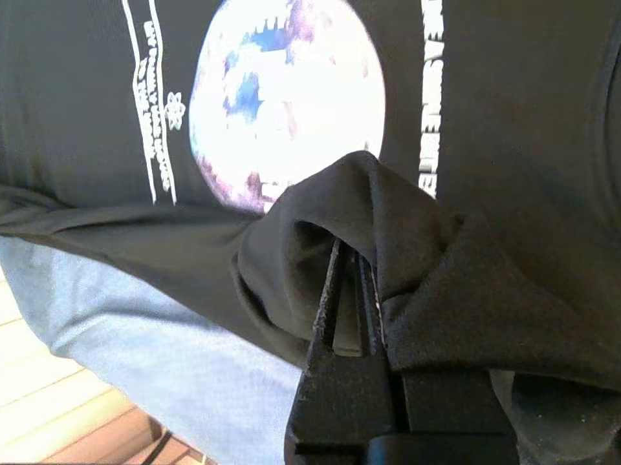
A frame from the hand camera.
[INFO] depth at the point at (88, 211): 31 cm
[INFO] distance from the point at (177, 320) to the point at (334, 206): 24 cm
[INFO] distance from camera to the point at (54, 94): 36 cm
